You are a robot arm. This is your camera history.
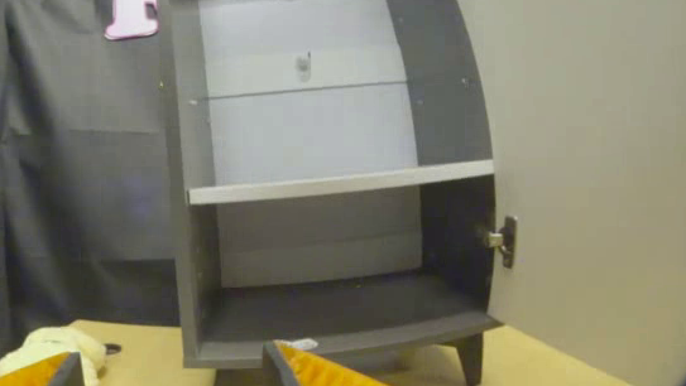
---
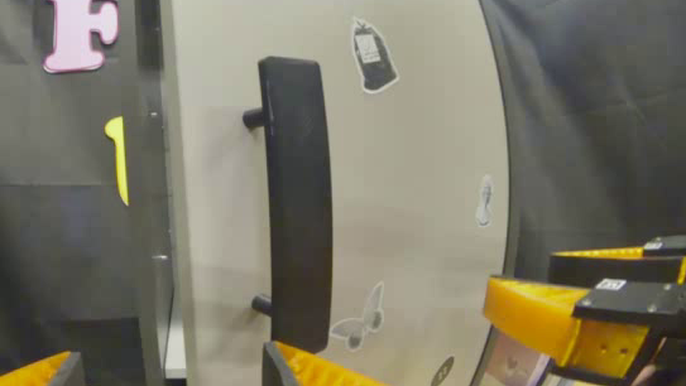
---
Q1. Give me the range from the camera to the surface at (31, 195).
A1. 78.3cm

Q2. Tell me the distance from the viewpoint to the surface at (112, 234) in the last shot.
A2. 87.1cm

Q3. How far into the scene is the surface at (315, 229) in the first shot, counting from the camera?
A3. 69.6cm

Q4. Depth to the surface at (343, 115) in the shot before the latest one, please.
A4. 71.6cm

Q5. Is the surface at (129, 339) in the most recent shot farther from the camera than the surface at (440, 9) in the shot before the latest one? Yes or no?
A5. yes

